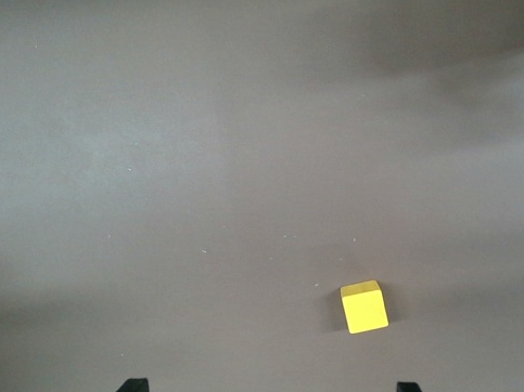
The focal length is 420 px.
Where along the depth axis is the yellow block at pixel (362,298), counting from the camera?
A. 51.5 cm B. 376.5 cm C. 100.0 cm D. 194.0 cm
A.
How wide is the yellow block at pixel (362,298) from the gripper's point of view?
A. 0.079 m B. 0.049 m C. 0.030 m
B.
